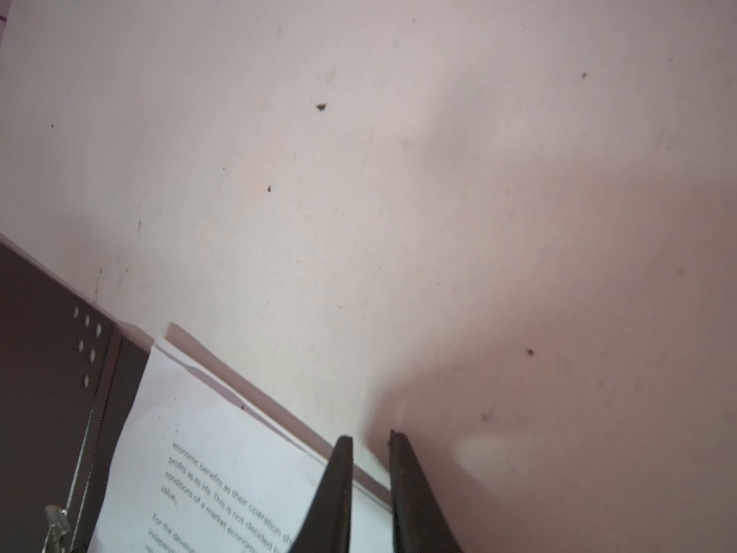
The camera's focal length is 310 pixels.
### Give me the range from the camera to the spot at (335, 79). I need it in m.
Approximately 0.120 metres.

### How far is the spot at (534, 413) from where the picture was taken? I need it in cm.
Approximately 8.2 centimetres.

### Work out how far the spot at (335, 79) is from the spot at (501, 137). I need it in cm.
Approximately 6.8 centimetres.

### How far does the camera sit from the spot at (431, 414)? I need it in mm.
Approximately 94 millimetres.

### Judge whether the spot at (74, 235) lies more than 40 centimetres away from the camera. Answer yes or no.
No.

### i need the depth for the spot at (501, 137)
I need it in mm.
Approximately 92 millimetres.

